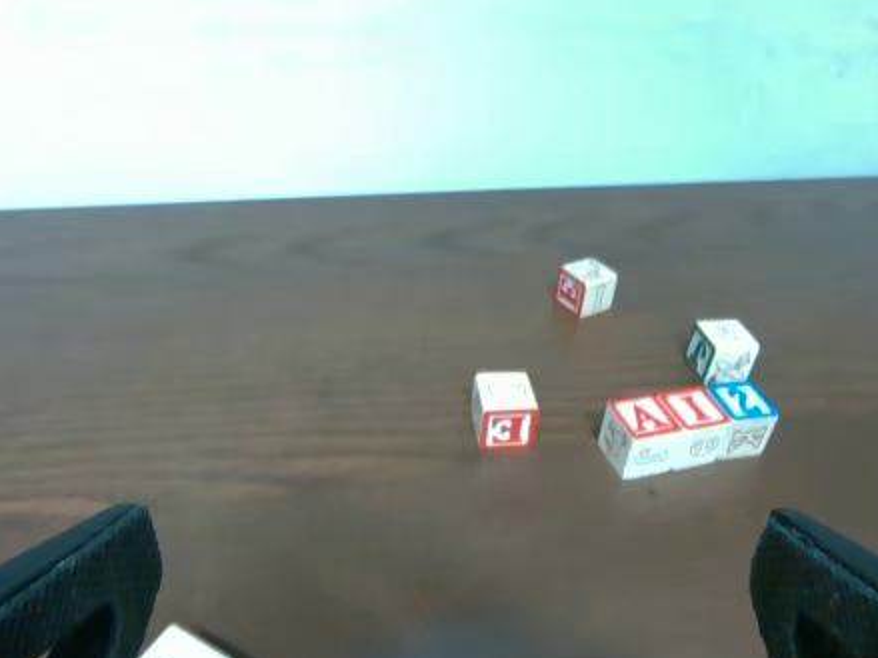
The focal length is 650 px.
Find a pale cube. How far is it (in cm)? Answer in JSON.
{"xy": [587, 279], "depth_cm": 45.3}
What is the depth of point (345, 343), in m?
0.43
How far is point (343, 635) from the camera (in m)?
0.26
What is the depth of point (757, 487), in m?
0.34
